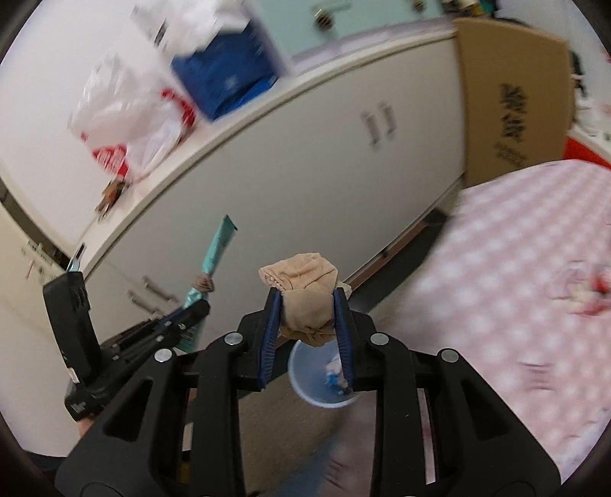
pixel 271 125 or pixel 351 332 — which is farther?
pixel 271 125

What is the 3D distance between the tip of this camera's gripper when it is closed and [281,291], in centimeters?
2.0

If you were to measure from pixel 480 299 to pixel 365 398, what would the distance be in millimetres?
107

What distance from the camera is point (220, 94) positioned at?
1.600 feet

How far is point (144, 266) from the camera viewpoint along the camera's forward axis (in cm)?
46.4

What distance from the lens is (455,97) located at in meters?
0.656

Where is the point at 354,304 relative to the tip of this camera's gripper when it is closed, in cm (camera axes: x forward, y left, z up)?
(77.8, -18.9, -24.0)

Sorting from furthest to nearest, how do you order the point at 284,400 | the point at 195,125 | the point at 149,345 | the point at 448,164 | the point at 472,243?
the point at 448,164, the point at 284,400, the point at 195,125, the point at 472,243, the point at 149,345

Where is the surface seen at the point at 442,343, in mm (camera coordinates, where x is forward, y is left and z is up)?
(129, -92, -73)

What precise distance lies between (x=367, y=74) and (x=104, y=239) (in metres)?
0.750

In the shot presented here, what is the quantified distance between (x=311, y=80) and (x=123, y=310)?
2.468ft

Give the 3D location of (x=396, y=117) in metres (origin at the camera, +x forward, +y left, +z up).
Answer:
(0.589, -0.260, 0.345)

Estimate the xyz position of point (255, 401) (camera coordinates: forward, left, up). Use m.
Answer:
(0.789, 0.214, -0.688)

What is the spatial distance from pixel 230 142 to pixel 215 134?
38 mm

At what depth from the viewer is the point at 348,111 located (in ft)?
1.688

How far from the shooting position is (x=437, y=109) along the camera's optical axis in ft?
2.129

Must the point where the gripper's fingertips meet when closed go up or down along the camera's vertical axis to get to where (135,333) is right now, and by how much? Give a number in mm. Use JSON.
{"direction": "down", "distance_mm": 64}

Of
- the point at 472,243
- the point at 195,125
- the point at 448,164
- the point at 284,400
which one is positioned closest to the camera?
the point at 472,243

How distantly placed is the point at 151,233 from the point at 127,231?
0.060 m

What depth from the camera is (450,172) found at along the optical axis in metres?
0.897

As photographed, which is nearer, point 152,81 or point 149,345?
point 149,345

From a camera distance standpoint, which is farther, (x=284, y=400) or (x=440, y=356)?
(x=284, y=400)

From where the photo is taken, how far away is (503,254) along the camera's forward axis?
0.141 metres

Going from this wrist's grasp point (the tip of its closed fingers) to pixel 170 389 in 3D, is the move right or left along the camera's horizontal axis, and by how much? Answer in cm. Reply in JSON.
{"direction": "left", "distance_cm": 4.4}

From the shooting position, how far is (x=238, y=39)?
0.407m

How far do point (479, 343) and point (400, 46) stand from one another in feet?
2.322

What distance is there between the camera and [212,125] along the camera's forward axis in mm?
507
